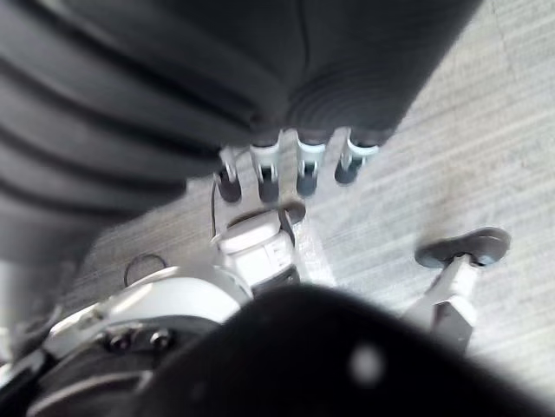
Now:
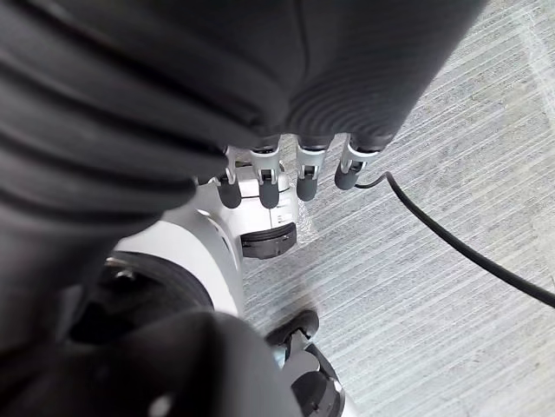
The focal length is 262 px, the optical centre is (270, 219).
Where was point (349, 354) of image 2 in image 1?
hidden
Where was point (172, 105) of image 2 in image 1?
on the gripper
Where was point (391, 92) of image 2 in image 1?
on the gripper
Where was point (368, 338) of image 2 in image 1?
hidden
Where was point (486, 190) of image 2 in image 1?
[524, 260]
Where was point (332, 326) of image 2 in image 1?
hidden
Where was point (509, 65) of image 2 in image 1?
out of view
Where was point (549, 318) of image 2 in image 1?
out of view
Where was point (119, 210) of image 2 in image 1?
on the gripper
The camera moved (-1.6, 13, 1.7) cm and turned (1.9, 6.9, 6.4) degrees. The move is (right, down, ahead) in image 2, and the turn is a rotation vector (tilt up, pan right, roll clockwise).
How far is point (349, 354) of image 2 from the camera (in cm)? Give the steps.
In image 1: hidden, so can't triangulate
Depth by eye ≈ 76.4 cm
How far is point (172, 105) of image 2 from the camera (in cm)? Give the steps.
In image 1: it moves with the camera, so can't triangulate
Depth by eye ≈ 5.5 cm
